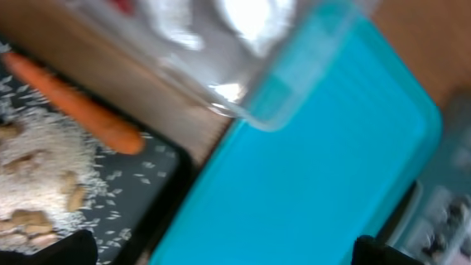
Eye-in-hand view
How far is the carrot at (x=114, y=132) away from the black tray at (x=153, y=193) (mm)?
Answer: approx. 85 mm
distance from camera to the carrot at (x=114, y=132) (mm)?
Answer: approx. 238 mm
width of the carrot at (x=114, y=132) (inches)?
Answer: approx. 0.8 in
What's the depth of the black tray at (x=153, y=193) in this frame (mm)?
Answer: approx. 291 mm
